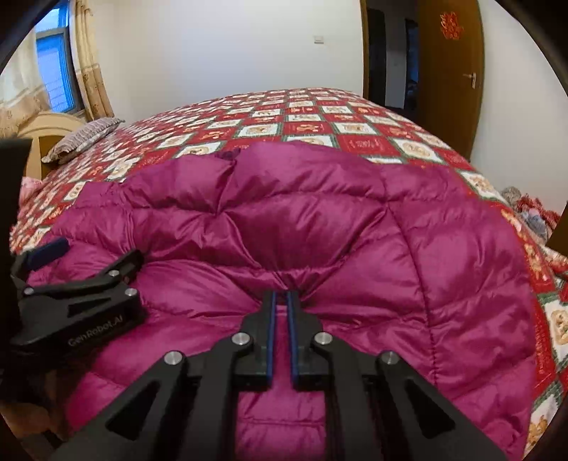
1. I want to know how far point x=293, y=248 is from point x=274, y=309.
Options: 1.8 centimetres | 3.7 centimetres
3.7 centimetres
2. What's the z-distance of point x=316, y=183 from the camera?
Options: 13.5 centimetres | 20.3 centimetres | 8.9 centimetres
13.5 centimetres
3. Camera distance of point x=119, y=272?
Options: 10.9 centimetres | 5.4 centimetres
10.9 centimetres
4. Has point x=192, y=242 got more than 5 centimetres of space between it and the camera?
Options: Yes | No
Yes
